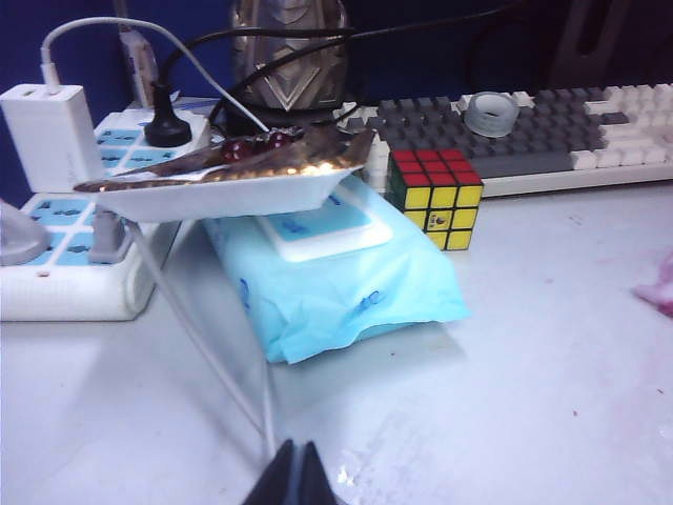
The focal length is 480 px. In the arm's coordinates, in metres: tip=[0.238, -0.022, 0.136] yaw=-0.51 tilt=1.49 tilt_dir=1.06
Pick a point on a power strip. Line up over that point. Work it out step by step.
Power strip: at (63, 243)
Going straight down, the gripper lands: below the image
Gap right in the image ≈ -0.167 m
Gap up in the image ≈ 0.192 m
Image right, in the arm's axes = (cos(yaw), sin(yaw)) = (cos(-0.51), sin(-0.51)) = (0.873, -0.488)
Image up, in the arm's axes = (-sin(yaw), cos(yaw)) = (0.488, 0.873)
Move = gap right * image right + gap up * image up = -0.167 * (0.873, -0.488) + 0.192 * (0.488, 0.873) = (-0.052, 0.249) m
New position = tip + move = (0.238, -0.022) + (-0.052, 0.249) = (0.186, 0.227) m
Distance to move = sqrt((-0.052)^2 + 0.249^2) = 0.254 m
Lined up to begin with (within 0.02 m)? 0.254 >= 0.02, so no
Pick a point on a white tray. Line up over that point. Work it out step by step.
White tray: at (227, 185)
Going straight down, the gripper lands: below the image
Gap right in the image ≈ -0.044 m
Gap up in the image ≈ 0.132 m
Image right, in the arm's axes = (cos(yaw), sin(yaw)) = (cos(-0.51), sin(-0.51)) = (0.873, -0.488)
Image up, in the arm's axes = (-sin(yaw), cos(yaw)) = (0.488, 0.873)
Move = gap right * image right + gap up * image up = -0.044 * (0.873, -0.488) + 0.132 * (0.488, 0.873) = (0.026, 0.137) m
New position = tip + move = (0.238, -0.022) + (0.026, 0.137) = (0.264, 0.115) m
Distance to move = sqrt(0.026^2 + 0.137^2) = 0.139 m
Lined up to begin with (within 0.02 m)? 0.139 >= 0.02, so no
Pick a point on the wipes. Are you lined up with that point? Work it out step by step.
Wipes: at (352, 289)
Going straight down, the gripper lands: below the image
Gap right in the image ≈ 0.012 m
Gap up in the image ≈ 0.137 m
Image right, in the arm's axes = (cos(yaw), sin(yaw)) = (cos(-0.51), sin(-0.51)) = (0.873, -0.488)
Image up, in the arm's axes = (-sin(yaw), cos(yaw)) = (0.488, 0.873)
Move = gap right * image right + gap up * image up = 0.012 * (0.873, -0.488) + 0.137 * (0.488, 0.873) = (0.077, 0.114) m
New position = tip + move = (0.238, -0.022) + (0.077, 0.114) = (0.315, 0.092) m
Distance to move = sqrt(0.077^2 + 0.114^2) = 0.138 m
Lined up (within 0.02 m)? 0.138 >= 0.02, so no
